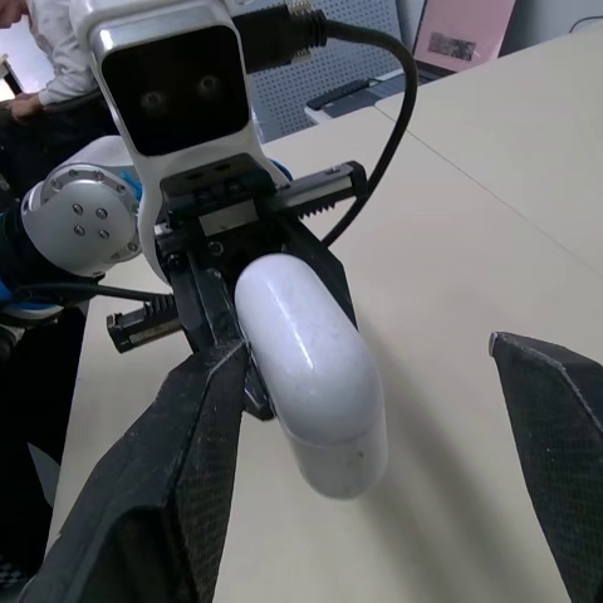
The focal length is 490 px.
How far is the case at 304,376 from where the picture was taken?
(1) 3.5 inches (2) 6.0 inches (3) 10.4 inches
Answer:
(1) 3.5 inches
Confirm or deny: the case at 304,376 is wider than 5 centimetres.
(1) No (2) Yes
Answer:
(1) No
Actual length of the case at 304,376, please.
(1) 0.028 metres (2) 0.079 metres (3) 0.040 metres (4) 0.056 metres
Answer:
(4) 0.056 metres
